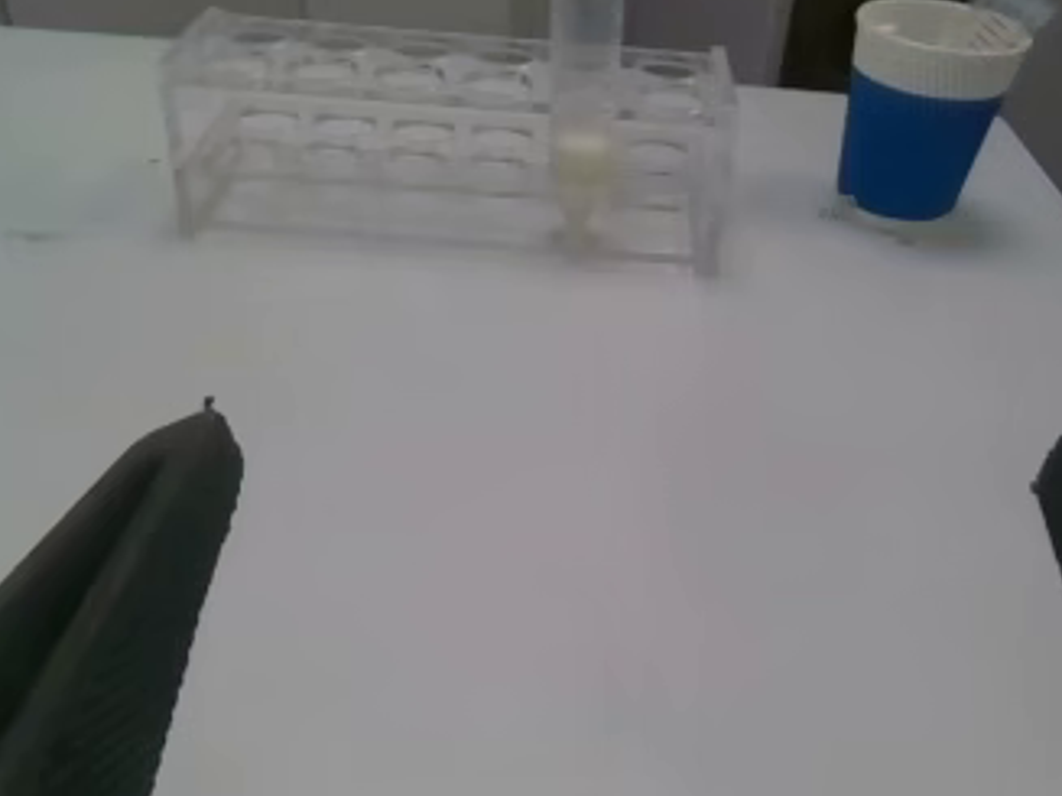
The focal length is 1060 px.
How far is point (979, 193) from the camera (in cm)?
55.1
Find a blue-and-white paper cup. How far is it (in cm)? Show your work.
Position in the image: (936, 50)
Endpoints: (920, 220), (948, 1)
Apparent span = √((948 - 920)² + (220 - 1)²) = 221 px
True span ≈ 10.2 cm
Depth = focal length × true span / apparent span = 1060 × 10.2 / 221 = 48.9 cm
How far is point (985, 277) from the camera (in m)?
0.48
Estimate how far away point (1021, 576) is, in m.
0.34
